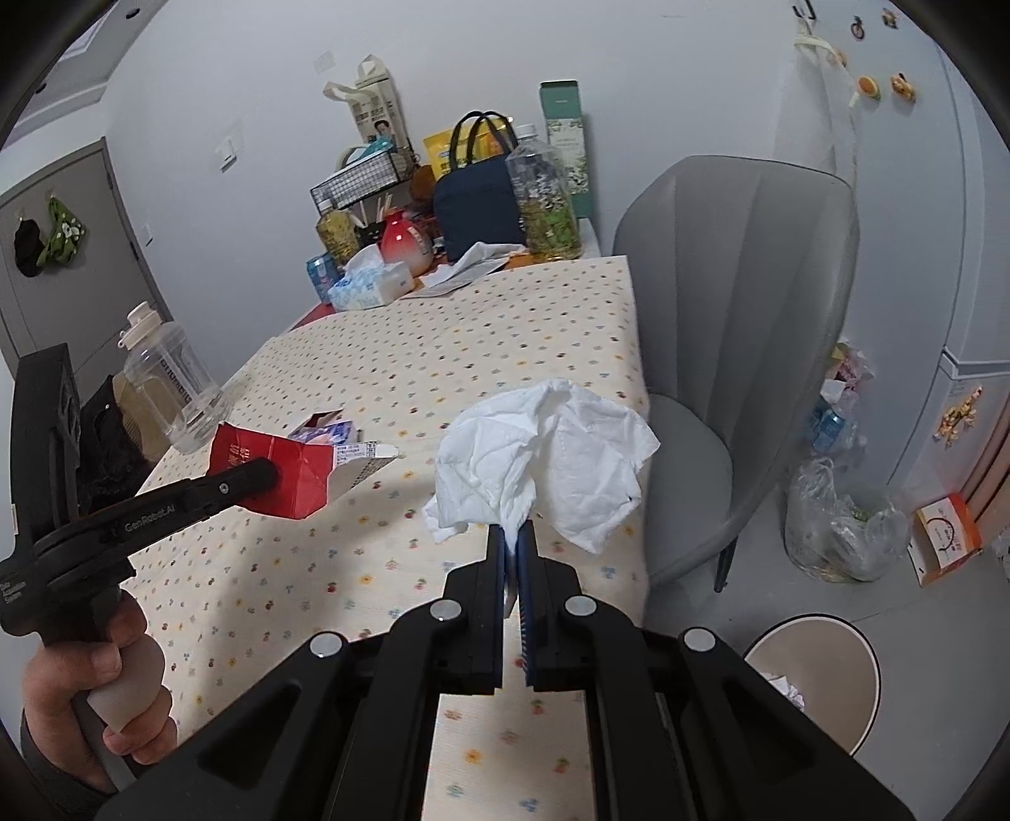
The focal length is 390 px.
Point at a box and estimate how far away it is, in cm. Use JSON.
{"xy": [573, 135], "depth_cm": 67.5}
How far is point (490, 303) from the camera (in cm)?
48.3
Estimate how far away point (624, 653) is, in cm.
6.2
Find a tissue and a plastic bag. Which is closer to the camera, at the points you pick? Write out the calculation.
Tissue: pixel (552, 446), depth: about 13.4 cm
Plastic bag: pixel (825, 545), depth: about 65.3 cm
Depths: 13.4 < 65.3
Answer: tissue
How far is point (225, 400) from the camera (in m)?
0.481
